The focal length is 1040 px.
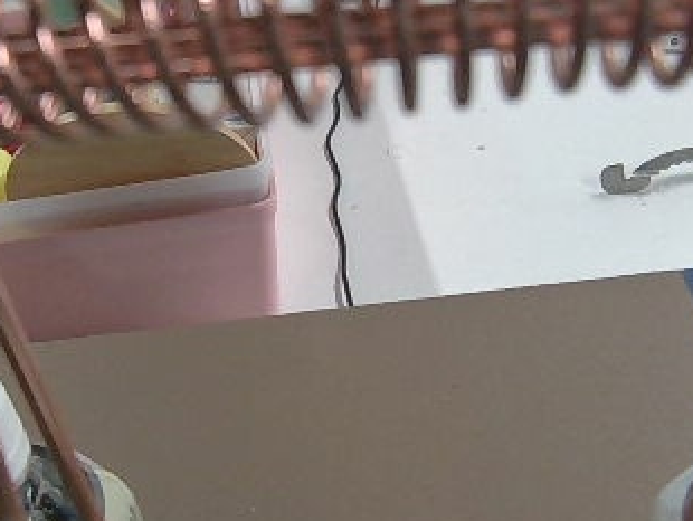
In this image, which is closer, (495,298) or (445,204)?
(495,298)

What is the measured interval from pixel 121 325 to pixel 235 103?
0.575 metres

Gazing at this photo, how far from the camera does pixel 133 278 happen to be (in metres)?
0.626

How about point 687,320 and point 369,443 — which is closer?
point 369,443

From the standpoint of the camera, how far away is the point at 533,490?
437mm

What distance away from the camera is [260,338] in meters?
0.518

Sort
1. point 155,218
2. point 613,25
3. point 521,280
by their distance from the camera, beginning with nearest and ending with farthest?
1. point 613,25
2. point 155,218
3. point 521,280

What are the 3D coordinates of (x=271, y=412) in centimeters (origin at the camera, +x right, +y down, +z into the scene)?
(-3.5, 7.0, 48.1)

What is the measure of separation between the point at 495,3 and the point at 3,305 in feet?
0.218

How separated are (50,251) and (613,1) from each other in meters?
0.549

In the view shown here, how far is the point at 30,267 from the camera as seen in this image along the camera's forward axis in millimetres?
607

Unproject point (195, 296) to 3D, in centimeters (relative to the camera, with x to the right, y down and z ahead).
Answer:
(-9.4, 2.2, 64.5)

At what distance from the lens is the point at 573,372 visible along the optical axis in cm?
48.6

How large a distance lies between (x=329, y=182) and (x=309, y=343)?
0.984 ft

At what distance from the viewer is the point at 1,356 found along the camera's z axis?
522 millimetres

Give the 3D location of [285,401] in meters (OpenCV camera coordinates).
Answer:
(-0.029, 0.066, 0.485)

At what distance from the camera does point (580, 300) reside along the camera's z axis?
1.714 ft

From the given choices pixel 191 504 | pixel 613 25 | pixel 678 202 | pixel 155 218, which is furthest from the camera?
pixel 678 202

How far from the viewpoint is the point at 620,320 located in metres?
0.510

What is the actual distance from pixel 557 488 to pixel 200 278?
27.9 cm

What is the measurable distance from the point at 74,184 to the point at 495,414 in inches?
10.95

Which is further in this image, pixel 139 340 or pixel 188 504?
pixel 139 340

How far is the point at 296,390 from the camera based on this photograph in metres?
0.489
